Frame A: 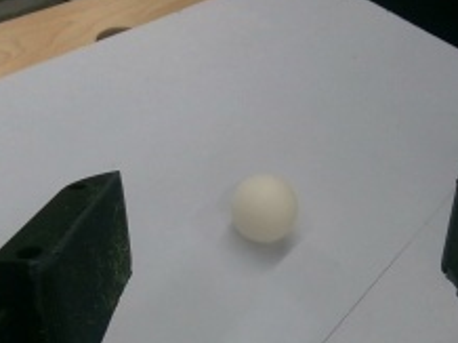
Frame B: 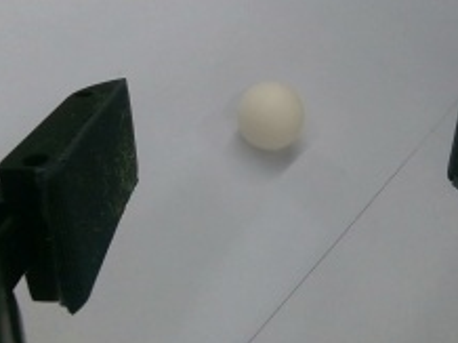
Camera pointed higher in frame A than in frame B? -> yes
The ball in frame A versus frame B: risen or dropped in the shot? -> dropped
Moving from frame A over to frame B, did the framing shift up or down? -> down
